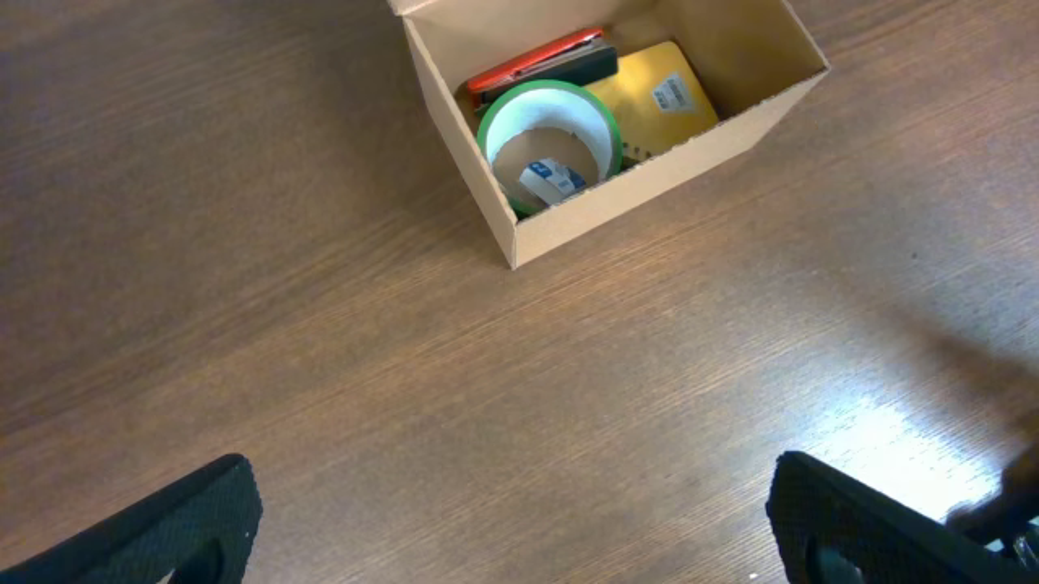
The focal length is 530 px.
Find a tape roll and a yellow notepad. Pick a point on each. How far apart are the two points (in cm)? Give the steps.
Tape roll: at (543, 104), depth ≈ 34.5 cm
Yellow notepad: at (655, 98), depth ≈ 36.0 cm
Difference across the image ≈ 7.8 cm
Depth difference = 36.0 − 34.5 = 1.5 cm
Straight-line distance = √(difference across the image² + depth difference²) = √(7.8² + 1.5²) = 7.9 cm
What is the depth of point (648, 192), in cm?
34.3
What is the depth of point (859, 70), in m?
0.388
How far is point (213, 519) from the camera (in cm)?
8.1
